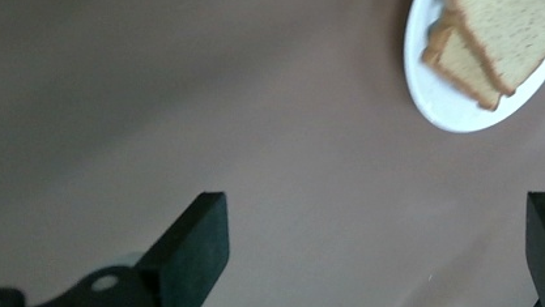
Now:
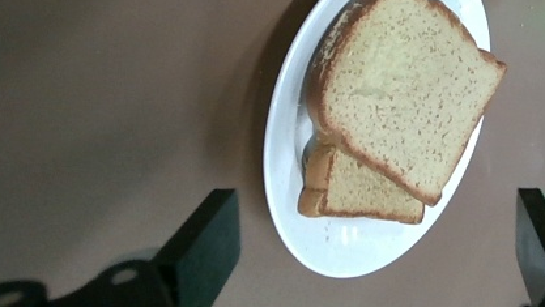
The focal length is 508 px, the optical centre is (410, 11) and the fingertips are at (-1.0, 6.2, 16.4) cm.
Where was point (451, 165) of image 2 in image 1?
[528, 71]
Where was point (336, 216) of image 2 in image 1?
[441, 73]
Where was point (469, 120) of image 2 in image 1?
out of view
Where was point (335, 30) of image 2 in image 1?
out of view
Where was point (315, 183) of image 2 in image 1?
[434, 46]
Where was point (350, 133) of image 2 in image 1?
[466, 16]
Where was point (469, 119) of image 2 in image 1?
out of view
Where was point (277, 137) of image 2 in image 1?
[419, 4]
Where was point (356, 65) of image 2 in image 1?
out of view
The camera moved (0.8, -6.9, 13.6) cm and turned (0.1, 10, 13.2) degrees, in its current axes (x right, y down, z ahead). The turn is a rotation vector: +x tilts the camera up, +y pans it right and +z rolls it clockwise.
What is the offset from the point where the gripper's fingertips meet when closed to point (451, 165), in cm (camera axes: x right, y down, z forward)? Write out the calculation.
Same point in image 1: (528, 71)
Lens distortion: small
Without the rotation = (528, 71) rotated by (-0.1, -10, -13.2) degrees = (448, 53)
Disparity in y = 53 - 165 = -112 px
Pixels from centre = 53 - 11 = 42 px
Depth = (focal length · move down - pixels from centre · move ahead) / disparity = (508 · (-6.9) - 42 · 13.6) / (-112) = (-3505.2 - 571.2) / (-112) = -4076.4 / (-112) = 36.4 cm
Right of the camera = (x - centre x) · depth / focal length = (451 - 410) · 36.4 / 508 = 2.9 cm
Down from the camera = (y - centre y) · depth / focal length = (165 - 11) · 36.4 / 508 = 11.0 cm
From the fingertips = (right, down, depth) - fingertips = (2.9, 11.0, 36.4) - (-1.0, 6.2, 16.4) = (3.9, 4.8, 20.0) cm
Between the fingers? no
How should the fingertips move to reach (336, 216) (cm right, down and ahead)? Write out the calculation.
Same point in image 1: (441, 73)
Lens distortion: small
Without the rotation = (441, 73) rotated by (-0.1, -10, -13.2) degrees = (366, 75)
Disparity in y = 75 - 216 = -141 px
Pixels from centre = 75 - 11 = 64 px
Depth = (focal length · move down - pixels from centre · move ahead) / disparity = (508 · (-6.9) - 64 · 13.6) / (-141) = (-3505.2 - 870.4) / (-141) = -4375.6 / (-141) = 31.0 cm
Right of the camera ≈ -4.6 cm
Down from the camera ≈ 12.7 cm
From the fingertips = (right, down, depth) - fingertips = (-4.6, 12.7, 31.0) - (-1.0, 6.2, 16.4) = (-3.6, 6.5, 14.6) cm
Between the fingers? no
